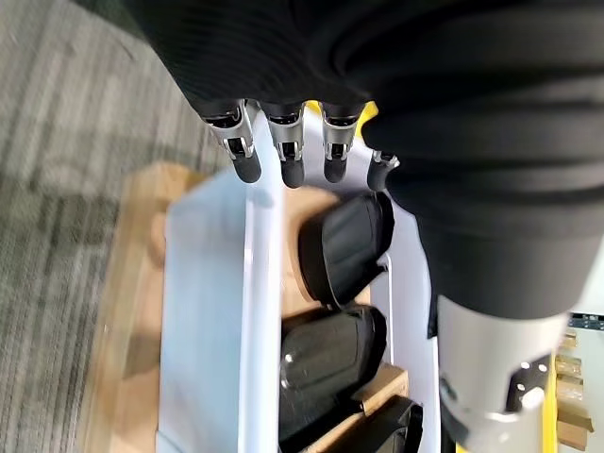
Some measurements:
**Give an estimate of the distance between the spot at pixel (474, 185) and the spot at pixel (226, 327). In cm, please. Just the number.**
20.3

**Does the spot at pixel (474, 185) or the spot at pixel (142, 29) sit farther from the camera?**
spot at pixel (142, 29)

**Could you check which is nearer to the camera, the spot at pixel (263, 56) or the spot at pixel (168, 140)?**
spot at pixel (263, 56)

